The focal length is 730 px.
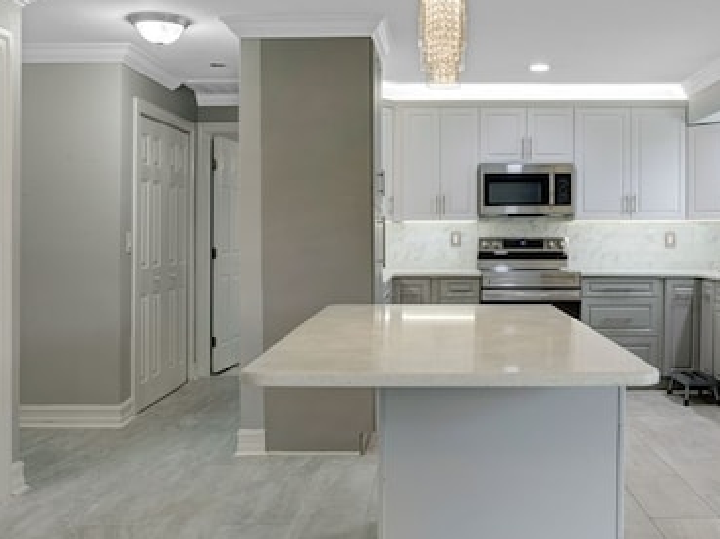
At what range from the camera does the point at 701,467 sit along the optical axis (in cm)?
368

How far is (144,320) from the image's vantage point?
16.5ft

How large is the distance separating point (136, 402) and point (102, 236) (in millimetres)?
1125

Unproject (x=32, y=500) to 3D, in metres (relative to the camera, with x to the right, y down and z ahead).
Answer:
(-1.45, 1.03, 3.37)

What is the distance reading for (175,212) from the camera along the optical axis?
223 inches

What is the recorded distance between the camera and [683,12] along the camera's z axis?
3.68 m

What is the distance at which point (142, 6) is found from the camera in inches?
147

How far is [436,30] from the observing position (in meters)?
2.02

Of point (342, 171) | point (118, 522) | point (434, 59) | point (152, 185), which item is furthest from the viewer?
point (152, 185)

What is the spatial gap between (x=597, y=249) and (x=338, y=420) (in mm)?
3080

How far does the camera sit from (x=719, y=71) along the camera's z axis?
190 inches

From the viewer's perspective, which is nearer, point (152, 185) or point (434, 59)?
point (434, 59)

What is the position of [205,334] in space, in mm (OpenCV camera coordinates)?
(-1266, 528, 6121)

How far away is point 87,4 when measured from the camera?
3.72 metres

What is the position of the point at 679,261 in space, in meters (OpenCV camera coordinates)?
(2.65, -0.07, 5.95)

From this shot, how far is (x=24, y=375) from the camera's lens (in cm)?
466

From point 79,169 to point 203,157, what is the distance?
155 centimetres

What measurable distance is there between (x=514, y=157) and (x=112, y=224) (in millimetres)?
3049

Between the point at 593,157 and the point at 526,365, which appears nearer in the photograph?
the point at 526,365

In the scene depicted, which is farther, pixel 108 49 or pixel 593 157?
pixel 593 157

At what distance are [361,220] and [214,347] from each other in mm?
2749

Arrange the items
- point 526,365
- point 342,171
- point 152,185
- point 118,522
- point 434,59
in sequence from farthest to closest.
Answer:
point 152,185 > point 342,171 > point 118,522 > point 434,59 > point 526,365

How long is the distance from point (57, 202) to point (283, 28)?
6.00 feet
